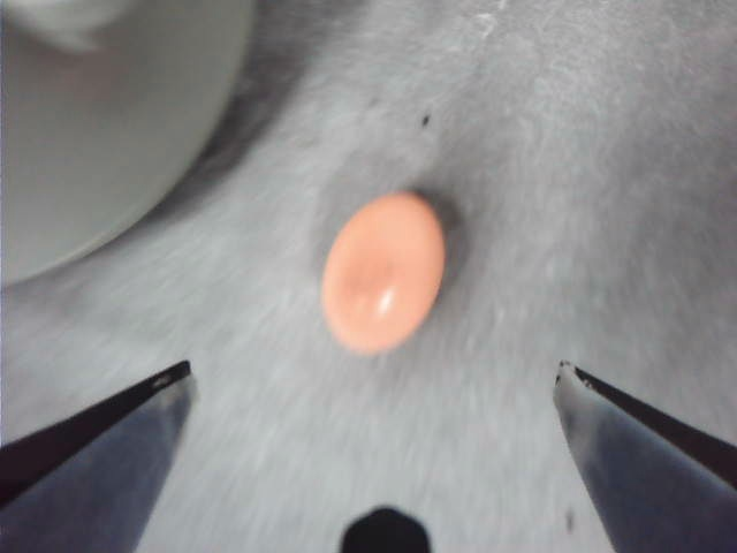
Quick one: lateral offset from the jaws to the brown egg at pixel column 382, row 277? 0.002 m right
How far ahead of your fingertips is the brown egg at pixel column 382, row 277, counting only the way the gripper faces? about 0.054 m
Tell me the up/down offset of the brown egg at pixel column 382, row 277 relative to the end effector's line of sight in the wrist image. 0.006 m up
